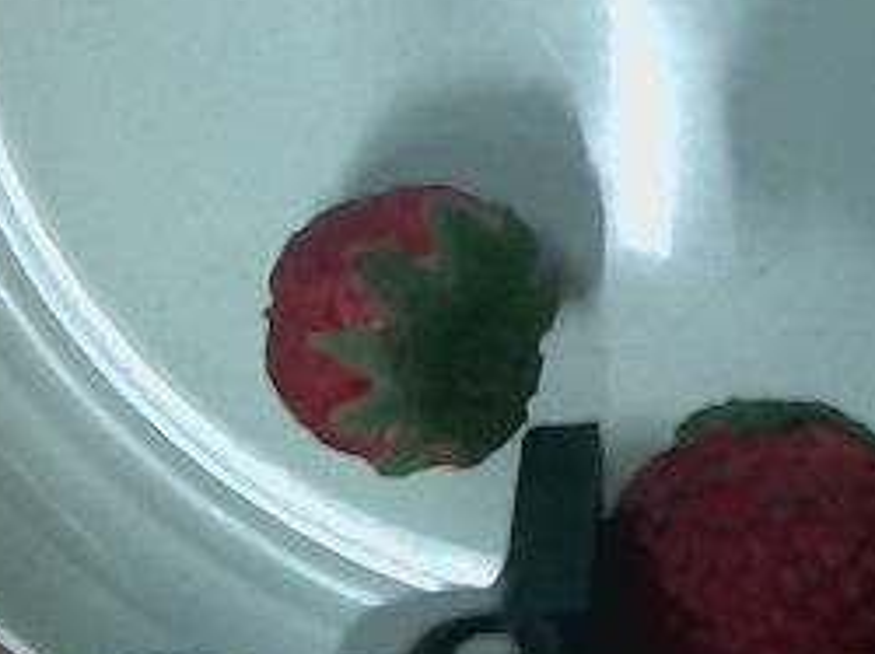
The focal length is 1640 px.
the strawberry located at (414, 299), width
In millimetres, please.
=> 29
what depth is the strawberry located at (414, 299) at
In millimetres, please.
=> 166
